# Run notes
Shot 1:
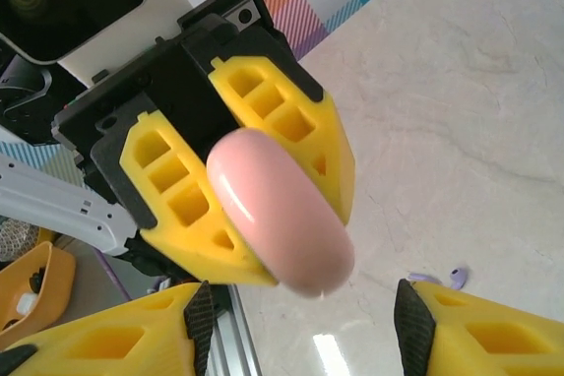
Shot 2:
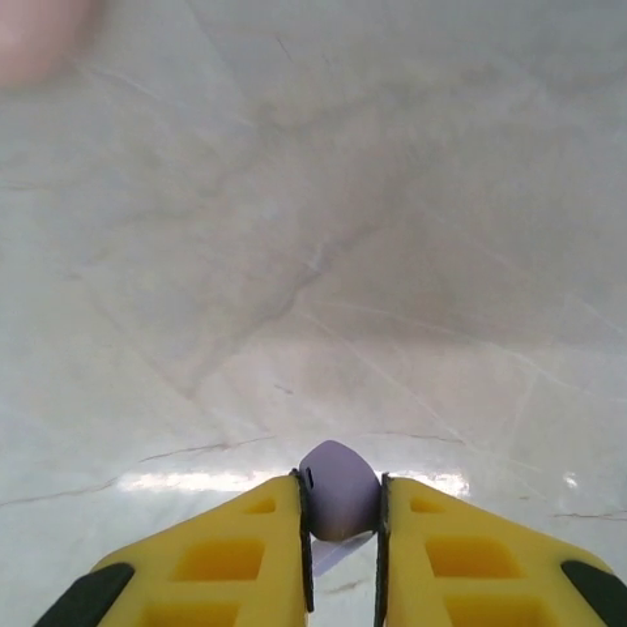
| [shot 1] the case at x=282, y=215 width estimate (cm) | 2.0 |
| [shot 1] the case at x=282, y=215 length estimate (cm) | 4.5 |
